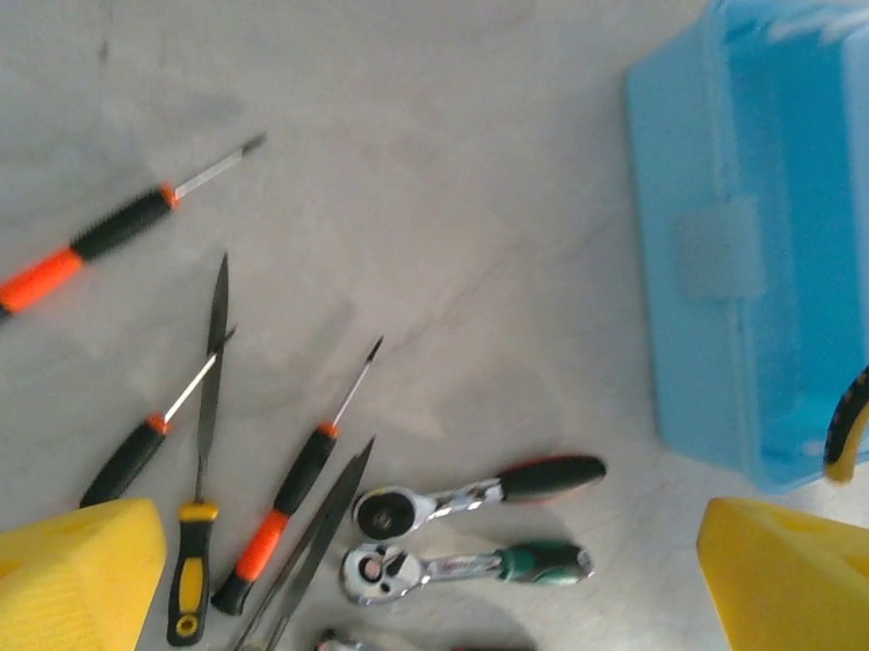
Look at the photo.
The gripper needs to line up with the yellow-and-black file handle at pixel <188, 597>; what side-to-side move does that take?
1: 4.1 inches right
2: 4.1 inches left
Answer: 2
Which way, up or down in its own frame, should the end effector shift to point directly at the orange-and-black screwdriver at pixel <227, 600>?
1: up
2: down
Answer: 2
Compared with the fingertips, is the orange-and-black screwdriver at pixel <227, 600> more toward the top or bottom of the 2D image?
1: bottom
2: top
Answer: 1
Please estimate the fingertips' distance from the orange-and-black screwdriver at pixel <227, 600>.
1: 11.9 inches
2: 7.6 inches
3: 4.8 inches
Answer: 2
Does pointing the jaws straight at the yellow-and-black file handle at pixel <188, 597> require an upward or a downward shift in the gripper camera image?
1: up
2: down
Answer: 2
